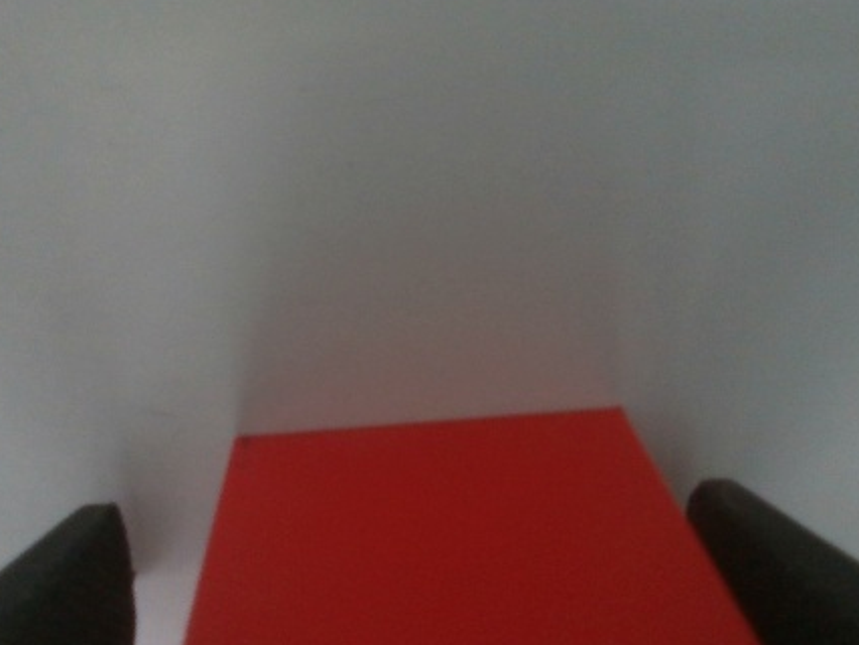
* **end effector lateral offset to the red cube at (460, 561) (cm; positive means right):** 0.2
